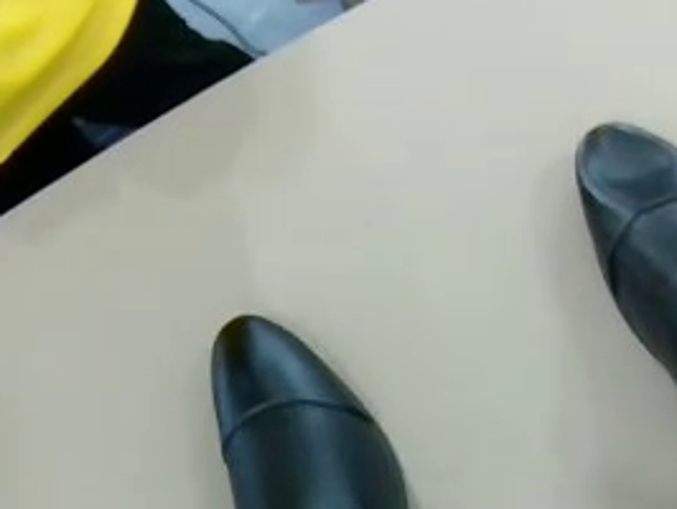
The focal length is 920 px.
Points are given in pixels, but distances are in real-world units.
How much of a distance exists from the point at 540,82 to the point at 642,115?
0.064m

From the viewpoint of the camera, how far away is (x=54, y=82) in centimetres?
82.6

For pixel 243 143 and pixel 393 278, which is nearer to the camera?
pixel 393 278

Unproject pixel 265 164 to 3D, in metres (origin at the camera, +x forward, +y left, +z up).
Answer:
(0.582, 0.045, 0.058)

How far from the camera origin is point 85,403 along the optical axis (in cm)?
57.7

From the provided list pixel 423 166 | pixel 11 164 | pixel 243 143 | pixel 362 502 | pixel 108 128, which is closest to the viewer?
pixel 362 502

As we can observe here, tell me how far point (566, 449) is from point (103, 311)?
30.6 centimetres

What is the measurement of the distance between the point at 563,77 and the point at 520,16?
50 millimetres

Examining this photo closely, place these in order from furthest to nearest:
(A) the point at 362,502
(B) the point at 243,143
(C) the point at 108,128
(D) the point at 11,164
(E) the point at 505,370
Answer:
(C) the point at 108,128 → (D) the point at 11,164 → (B) the point at 243,143 → (E) the point at 505,370 → (A) the point at 362,502

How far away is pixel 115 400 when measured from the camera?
1.873 ft

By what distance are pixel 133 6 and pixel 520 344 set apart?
1.970ft

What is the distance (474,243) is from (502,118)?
7.9cm

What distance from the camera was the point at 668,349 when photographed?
0.429 metres

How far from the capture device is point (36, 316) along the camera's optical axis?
60.8cm

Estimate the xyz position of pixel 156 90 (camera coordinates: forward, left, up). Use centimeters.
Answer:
(99.0, 19.5, 18.2)

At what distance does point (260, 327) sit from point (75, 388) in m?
0.148

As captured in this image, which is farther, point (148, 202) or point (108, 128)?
point (108, 128)

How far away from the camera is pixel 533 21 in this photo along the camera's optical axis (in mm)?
554

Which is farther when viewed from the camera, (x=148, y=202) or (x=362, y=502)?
(x=148, y=202)

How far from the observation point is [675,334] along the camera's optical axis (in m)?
0.418

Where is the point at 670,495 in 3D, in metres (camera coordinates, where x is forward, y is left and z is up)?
(0.456, -0.177, -0.121)

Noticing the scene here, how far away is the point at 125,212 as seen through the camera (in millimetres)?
605

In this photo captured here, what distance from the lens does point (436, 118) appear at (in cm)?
55.6
